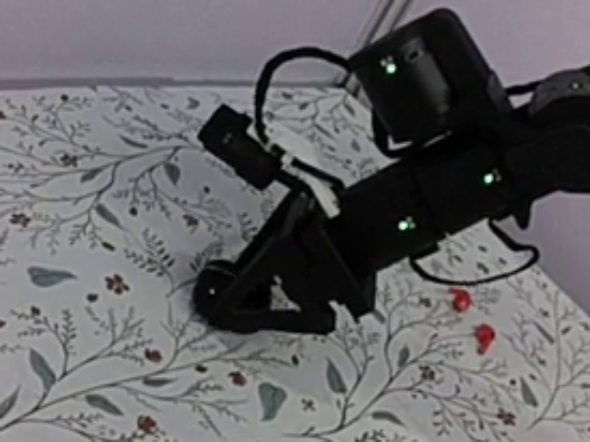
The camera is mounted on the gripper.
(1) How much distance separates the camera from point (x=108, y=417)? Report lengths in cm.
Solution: That's 38.3cm.
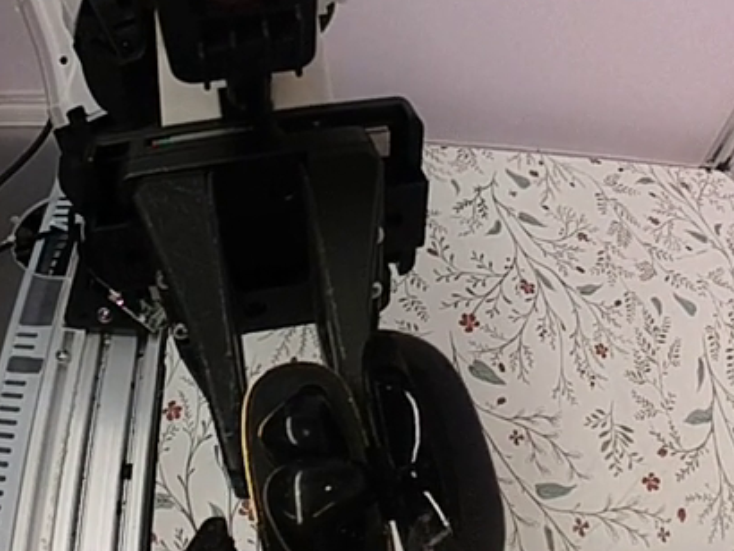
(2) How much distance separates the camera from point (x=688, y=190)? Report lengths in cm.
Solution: That's 69.9cm.
